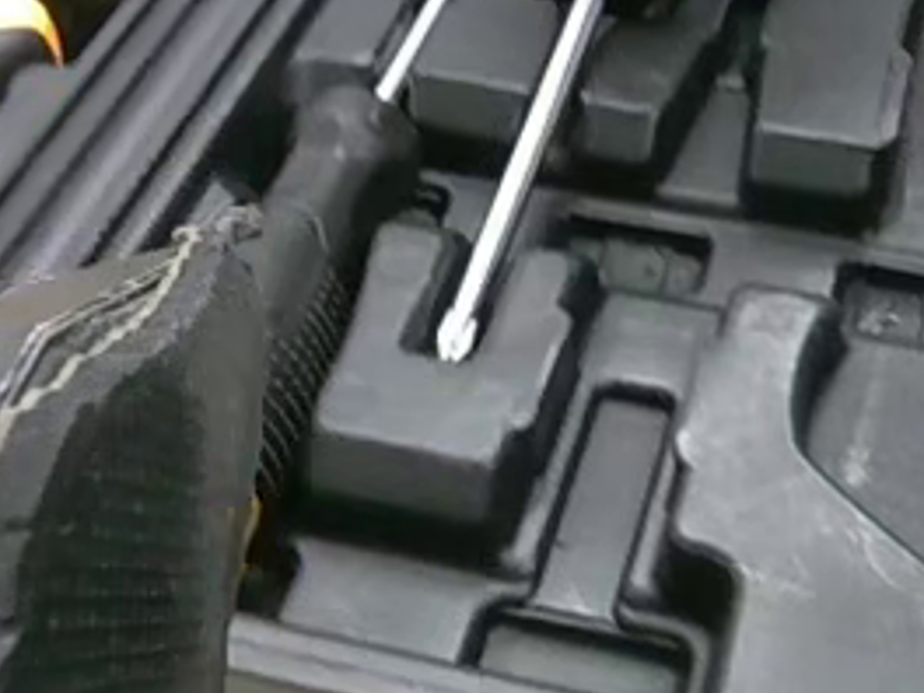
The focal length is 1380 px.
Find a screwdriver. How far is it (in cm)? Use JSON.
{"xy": [355, 152], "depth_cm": 20.0}
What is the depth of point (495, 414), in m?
0.174
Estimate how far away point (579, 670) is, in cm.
17.0
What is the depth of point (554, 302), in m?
0.188
